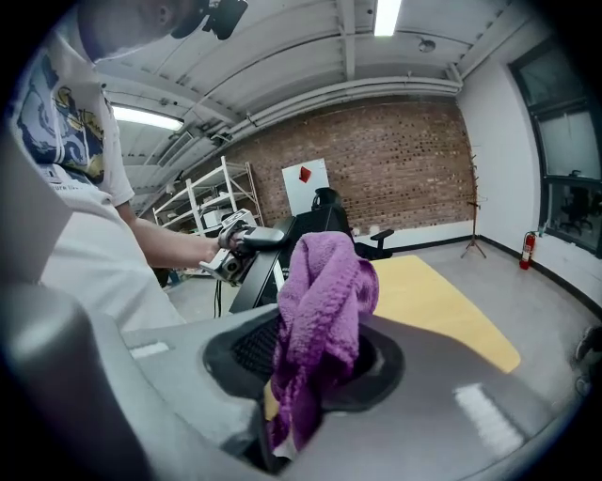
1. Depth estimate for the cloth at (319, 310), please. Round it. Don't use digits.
seven centimetres
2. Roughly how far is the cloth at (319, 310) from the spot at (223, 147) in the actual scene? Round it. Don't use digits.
three hundred fifteen centimetres
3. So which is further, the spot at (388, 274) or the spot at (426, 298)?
the spot at (388, 274)
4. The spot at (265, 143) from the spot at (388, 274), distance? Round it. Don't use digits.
two hundred fifty-five centimetres
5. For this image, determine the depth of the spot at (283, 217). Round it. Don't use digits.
two hundred forty centimetres
